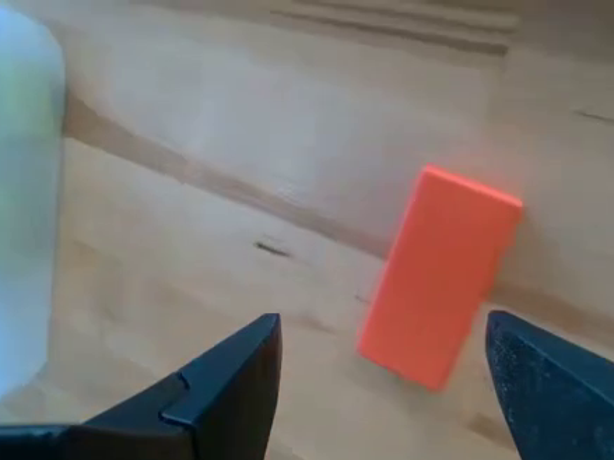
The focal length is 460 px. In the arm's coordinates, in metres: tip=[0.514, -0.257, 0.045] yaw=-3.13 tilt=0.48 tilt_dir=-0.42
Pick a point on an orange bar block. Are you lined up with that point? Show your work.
Orange bar block: pixel (463, 217)
Where the gripper would land: (422, 300)
Offset right in the picture ≈ 0.011 m
Offset up in the picture ≈ 0.026 m
Picture right, in the arm's axes = (cos(yaw), sin(yaw)) = (cos(-3.13), sin(-3.13)) = (-1.000, -0.012)
Picture up, in the arm's axes = (-sin(yaw), cos(yaw)) = (0.012, -1.000)
Move = offset right × picture right + offset up × picture up = 0.011 × (-1.000, -0.012) + 0.026 × (0.012, -1.000) = (-0.011, -0.026) m
New position = tip + move = (0.514, -0.257) + (-0.011, -0.026) = (0.503, -0.283) m
Length of the move = √((-0.011)² + (-0.026)²) = 0.028 m
Lined up (within 0.02 m)? 0.028 ≥ 0.02, so no
